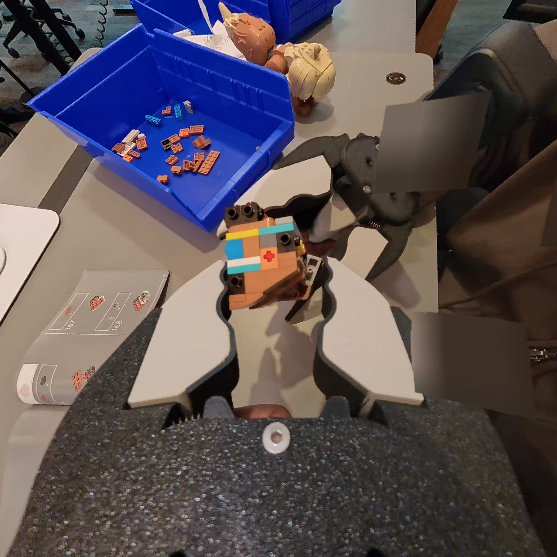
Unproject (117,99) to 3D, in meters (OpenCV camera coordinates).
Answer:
(-0.264, -0.292, 0.382)

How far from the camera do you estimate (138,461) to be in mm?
47

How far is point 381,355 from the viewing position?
2.84 inches

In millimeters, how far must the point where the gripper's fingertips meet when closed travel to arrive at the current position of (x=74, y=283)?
339

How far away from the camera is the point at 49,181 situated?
40.0 cm

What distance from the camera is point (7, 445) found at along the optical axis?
0.844 feet

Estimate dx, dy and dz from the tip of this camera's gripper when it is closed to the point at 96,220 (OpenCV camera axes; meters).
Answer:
(-0.283, -0.081, 0.219)

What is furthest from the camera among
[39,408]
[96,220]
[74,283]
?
[96,220]

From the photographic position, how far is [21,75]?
2.049m

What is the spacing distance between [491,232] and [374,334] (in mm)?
303

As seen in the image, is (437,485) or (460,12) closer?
(437,485)

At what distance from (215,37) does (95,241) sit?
433 mm

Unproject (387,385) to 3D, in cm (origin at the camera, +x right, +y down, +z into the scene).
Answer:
(3.0, 2.9, 6.4)

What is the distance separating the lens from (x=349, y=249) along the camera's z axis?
0.513 ft

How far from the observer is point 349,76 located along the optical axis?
1.422 ft

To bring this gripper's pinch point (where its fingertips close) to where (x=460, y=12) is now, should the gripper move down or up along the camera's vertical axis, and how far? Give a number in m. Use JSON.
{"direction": "up", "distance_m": 2.131}

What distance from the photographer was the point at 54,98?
32.7 cm

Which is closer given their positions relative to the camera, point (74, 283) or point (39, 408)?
point (39, 408)

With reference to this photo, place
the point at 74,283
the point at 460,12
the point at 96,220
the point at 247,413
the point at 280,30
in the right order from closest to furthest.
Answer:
the point at 247,413 < the point at 74,283 < the point at 96,220 < the point at 280,30 < the point at 460,12

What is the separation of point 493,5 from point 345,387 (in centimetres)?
333.5

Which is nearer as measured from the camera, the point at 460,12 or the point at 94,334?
the point at 94,334

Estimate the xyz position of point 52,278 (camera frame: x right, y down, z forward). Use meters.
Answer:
(-0.321, -0.001, 0.332)

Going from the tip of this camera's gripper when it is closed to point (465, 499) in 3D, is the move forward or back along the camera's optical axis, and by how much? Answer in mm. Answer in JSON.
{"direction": "back", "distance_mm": 102}

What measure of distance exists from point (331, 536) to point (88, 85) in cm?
53.9

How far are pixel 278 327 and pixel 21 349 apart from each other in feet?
1.080

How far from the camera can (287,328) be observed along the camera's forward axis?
0.924ft

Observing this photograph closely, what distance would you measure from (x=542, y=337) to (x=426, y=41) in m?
1.767
